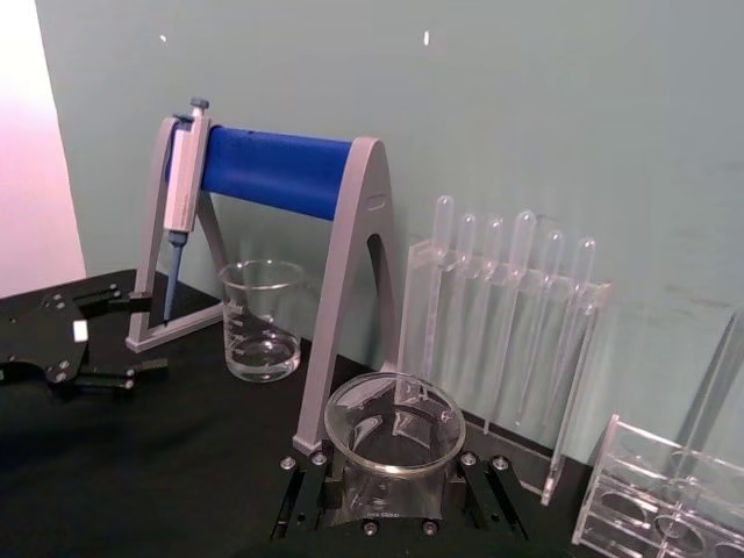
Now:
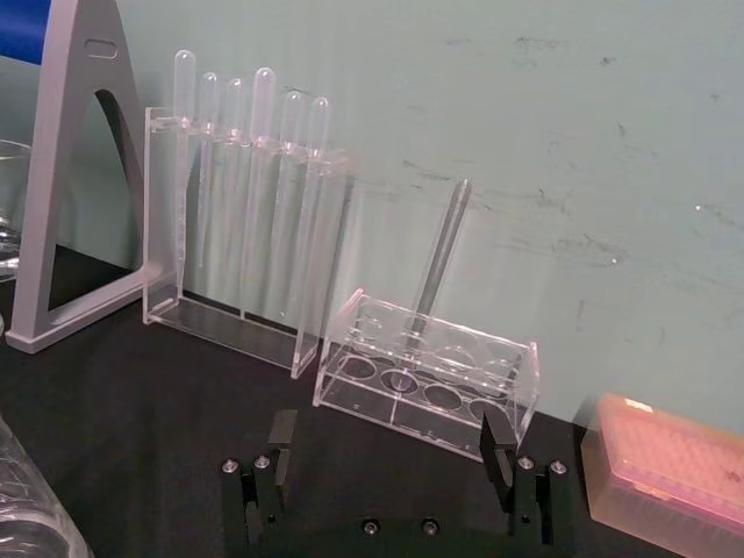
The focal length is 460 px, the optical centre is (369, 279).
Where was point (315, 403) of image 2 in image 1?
[574, 541]
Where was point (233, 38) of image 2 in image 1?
[480, 173]
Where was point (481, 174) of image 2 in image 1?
out of view
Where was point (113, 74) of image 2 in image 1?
[381, 220]
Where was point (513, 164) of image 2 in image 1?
out of view
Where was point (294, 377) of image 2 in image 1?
[545, 503]
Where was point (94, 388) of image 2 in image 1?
hidden
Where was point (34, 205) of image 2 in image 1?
[322, 335]
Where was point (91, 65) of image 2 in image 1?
[369, 218]
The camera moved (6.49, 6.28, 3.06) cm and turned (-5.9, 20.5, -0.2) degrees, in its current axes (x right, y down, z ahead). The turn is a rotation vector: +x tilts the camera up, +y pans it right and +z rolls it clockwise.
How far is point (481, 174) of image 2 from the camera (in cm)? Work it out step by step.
Match in image 1: out of view, so can't triangulate
Depth ≈ 35.5 cm
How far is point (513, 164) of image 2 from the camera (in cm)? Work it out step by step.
Match in image 1: out of view, so can't triangulate
Depth ≈ 34.6 cm
